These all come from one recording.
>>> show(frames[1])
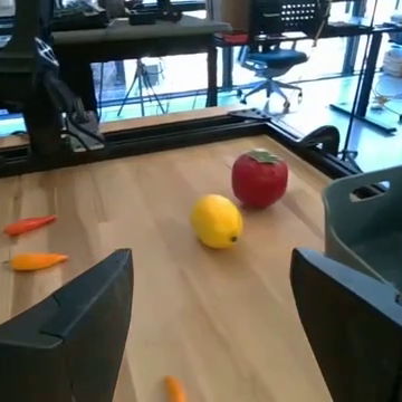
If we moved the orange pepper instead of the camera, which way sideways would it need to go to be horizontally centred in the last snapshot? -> right
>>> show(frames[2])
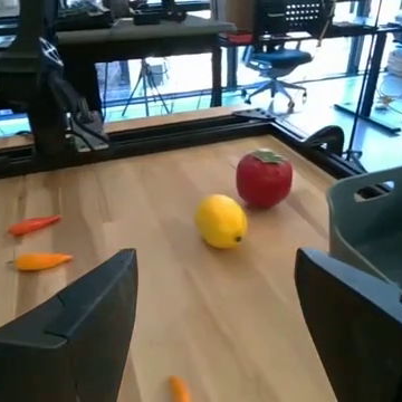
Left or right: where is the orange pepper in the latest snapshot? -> left
